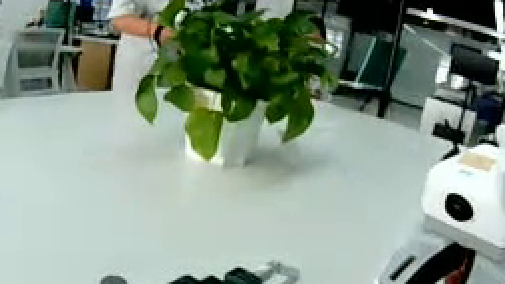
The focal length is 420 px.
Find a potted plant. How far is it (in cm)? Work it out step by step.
Position in the image: (229, 70)
Edge pixels: (148, 73), (310, 93)
Size in the image = √((310 - 148)² + (93 - 73)²) = 163 px
Real size ≈ 28.6 cm
Distance from the camera = focal length · real size / size in the image = 420 · 28.6 / 163 = 73.7 cm
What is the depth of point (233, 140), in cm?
72.4
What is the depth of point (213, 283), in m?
0.362
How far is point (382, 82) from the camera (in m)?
1.952
